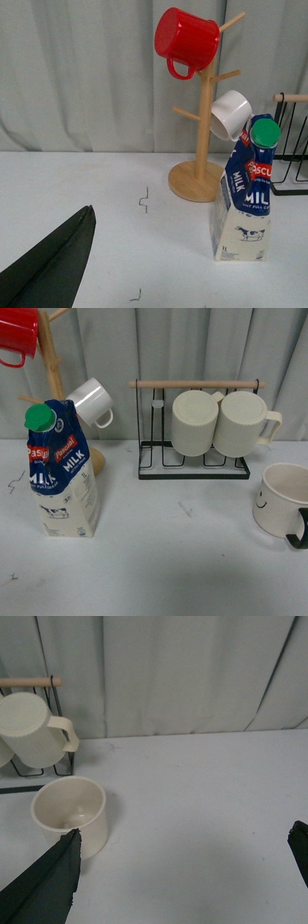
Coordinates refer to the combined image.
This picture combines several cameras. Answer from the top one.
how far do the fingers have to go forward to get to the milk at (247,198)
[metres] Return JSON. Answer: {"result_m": 0.159}
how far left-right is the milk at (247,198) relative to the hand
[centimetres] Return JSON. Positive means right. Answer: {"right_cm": 7.5}
